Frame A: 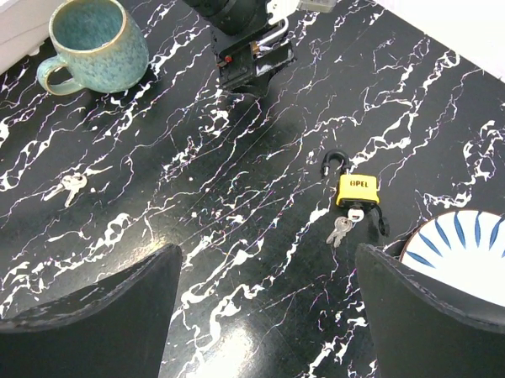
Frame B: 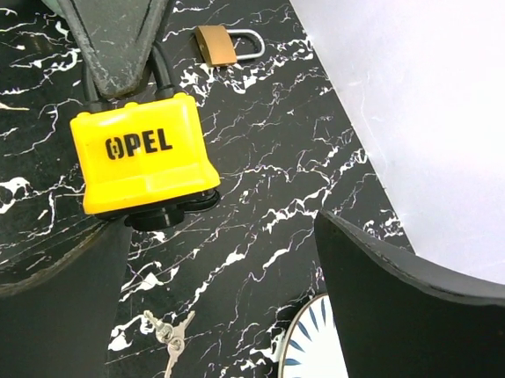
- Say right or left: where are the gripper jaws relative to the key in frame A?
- left
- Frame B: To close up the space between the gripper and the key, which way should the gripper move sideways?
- left
